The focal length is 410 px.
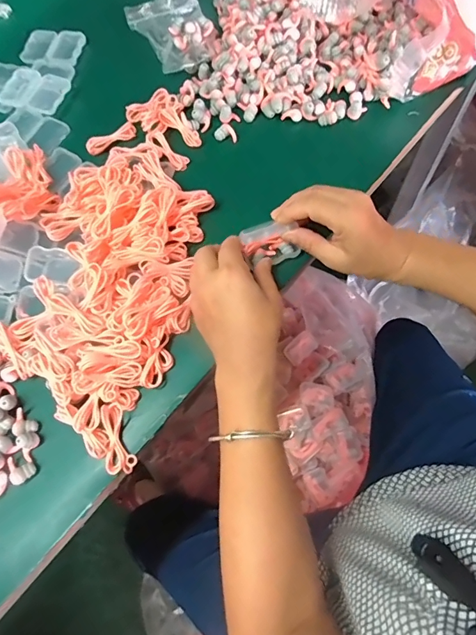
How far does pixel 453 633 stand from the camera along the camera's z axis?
0.732 feet

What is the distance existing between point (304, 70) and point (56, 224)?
0.333 meters

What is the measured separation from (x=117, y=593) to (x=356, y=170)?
1.030 meters

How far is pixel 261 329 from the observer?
1.063ft

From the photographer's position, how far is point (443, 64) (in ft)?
1.478

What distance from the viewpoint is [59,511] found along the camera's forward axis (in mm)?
345

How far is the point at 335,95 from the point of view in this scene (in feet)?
1.589

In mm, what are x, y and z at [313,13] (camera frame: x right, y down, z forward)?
(91, -366, 497)

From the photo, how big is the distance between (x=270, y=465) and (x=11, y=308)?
0.934 ft

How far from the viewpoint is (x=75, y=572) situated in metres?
0.966

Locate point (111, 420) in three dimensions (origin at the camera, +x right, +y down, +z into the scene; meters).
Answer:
(-0.110, 0.089, 0.361)

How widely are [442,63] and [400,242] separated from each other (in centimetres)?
23.9

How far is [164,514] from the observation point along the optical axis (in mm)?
627

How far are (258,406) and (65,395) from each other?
0.546 ft

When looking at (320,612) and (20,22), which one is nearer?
(320,612)

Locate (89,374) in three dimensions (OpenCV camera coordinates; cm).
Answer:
(-12.4, 4.8, 34.8)

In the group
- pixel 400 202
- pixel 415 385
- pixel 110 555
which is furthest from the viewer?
pixel 110 555

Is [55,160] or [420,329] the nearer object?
[55,160]

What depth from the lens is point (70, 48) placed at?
0.540 metres

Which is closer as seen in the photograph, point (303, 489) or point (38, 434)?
point (38, 434)

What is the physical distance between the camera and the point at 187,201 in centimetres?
42.9

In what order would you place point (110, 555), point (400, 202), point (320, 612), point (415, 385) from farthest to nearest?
point (110, 555) > point (400, 202) > point (415, 385) > point (320, 612)

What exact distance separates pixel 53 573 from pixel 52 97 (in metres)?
0.986
